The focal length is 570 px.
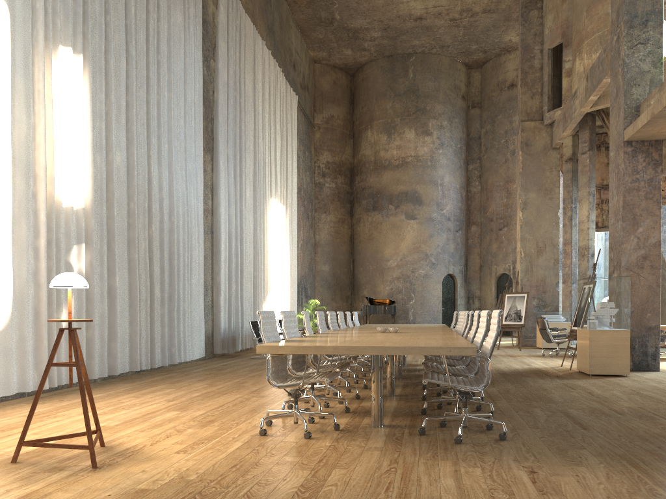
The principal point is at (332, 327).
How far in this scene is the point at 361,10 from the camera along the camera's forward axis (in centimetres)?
1997

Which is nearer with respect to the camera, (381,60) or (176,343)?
(176,343)

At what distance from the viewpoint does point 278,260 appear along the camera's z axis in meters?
17.5

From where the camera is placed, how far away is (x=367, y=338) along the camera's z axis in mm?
5380

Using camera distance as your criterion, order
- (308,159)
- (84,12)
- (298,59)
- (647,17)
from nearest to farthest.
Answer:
(84,12) → (647,17) → (298,59) → (308,159)

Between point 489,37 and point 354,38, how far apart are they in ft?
17.0

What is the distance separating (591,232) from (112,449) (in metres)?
14.6

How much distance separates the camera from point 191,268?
11266 mm

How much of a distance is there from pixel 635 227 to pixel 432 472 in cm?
788

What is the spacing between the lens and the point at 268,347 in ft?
14.0

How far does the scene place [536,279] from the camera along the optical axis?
16483 millimetres

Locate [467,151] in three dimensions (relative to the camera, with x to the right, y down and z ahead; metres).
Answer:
(5.82, -7.59, 24.76)

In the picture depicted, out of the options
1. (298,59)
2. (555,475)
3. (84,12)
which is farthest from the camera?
(298,59)

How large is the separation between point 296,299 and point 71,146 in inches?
513

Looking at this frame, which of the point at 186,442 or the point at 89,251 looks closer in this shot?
the point at 186,442

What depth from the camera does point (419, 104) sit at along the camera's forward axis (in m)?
23.3

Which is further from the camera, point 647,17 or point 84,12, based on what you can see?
point 647,17

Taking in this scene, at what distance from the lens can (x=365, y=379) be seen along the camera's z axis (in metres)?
8.53

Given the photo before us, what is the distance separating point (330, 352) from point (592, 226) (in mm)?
13617

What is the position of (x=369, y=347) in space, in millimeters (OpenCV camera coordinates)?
(261, 154, 4134)

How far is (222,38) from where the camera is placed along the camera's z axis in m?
12.9

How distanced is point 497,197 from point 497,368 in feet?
50.4

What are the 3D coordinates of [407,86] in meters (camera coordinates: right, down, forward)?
(3.04, -9.79, 23.30)
